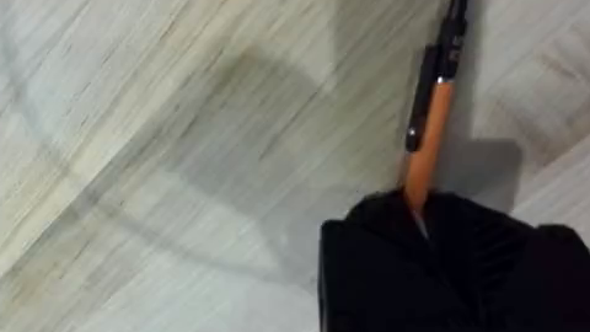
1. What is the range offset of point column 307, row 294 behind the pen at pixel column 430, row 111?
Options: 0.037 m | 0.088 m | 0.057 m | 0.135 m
0.037 m
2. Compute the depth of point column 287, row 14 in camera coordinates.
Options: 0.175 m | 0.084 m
0.175 m
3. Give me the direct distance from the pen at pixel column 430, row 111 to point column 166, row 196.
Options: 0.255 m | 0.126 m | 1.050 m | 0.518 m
0.126 m
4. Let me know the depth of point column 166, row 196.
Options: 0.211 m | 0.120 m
0.211 m
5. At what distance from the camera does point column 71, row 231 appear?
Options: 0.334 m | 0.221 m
0.221 m
